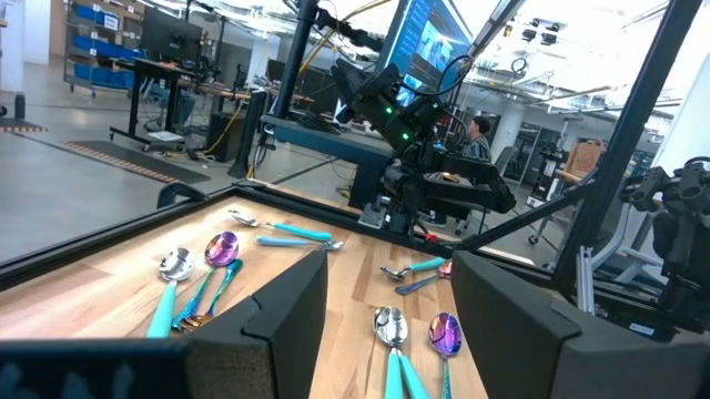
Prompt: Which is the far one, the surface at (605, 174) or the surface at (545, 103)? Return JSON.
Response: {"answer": "surface at (545, 103)"}

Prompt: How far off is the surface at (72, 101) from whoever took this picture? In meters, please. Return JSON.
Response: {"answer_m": 5.12}

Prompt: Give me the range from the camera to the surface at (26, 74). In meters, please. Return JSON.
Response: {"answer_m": 4.45}

